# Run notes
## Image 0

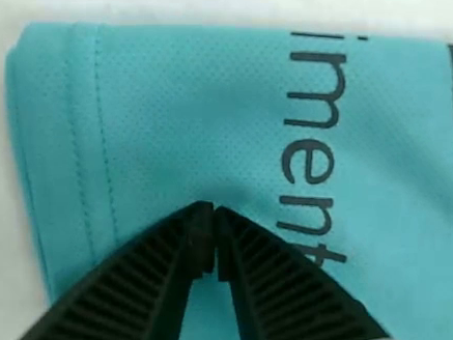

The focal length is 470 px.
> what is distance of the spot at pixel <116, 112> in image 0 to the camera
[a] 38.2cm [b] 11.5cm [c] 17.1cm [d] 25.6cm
b
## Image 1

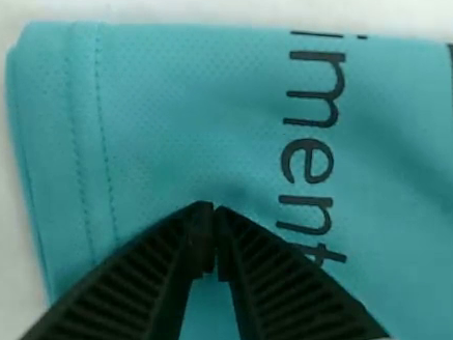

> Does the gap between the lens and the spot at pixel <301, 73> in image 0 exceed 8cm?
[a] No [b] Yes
b
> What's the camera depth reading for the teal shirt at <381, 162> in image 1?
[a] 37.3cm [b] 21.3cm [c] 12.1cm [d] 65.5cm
c
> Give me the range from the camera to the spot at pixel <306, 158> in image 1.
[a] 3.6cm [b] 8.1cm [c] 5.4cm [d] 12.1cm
d
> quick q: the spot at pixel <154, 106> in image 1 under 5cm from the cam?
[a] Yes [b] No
b
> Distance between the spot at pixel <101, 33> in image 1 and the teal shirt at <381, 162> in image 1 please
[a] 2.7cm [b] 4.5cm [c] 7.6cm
c
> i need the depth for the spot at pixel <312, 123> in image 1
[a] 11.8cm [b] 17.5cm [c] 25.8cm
a
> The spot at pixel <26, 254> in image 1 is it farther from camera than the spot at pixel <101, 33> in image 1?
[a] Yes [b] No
a
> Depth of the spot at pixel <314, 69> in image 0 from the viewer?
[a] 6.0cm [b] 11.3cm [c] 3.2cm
b
